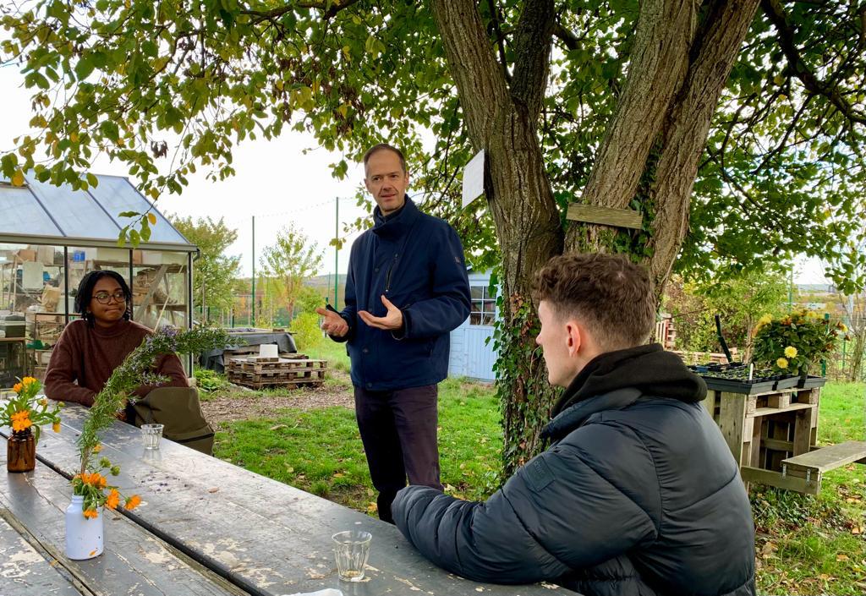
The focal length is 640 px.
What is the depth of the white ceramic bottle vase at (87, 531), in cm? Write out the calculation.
Edge pixels: (82, 496), (83, 560)
Physical span ≈ 14.5 cm
Span in pixels = √((83 - 82)² + (560 - 496)²) = 64 px
Depth = focal length × physical span / span in pixels = 640 × 14.5 / 64 = 145.0 cm
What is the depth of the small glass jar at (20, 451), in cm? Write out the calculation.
Edge pixels: (21, 430), (21, 473)
Physical span ≈ 14.1 cm
Span in pixels = 473 - 430 = 43 px
Depth = focal length × physical span / span in pixels = 640 × 14.1 / 43 = 209.9 cm
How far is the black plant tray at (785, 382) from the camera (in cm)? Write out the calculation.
Edge pixels: (772, 384), (803, 381)
Physical span ≈ 23.7 cm
Span in pixels = √((803 - 772)² + (384 - 381)²) = 31 px
Depth = focal length × physical span / span in pixels = 640 × 23.7 / 31 = 489.3 cm
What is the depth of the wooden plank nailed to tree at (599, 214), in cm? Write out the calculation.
Edge pixels: (566, 211), (642, 221)
Physical span ≈ 36.4 cm
Span in pixels = √((642 - 566)² + (221 - 211)²) = 77 px
Depth = focal length × physical span / span in pixels = 640 × 36.4 / 77 = 302.5 cm
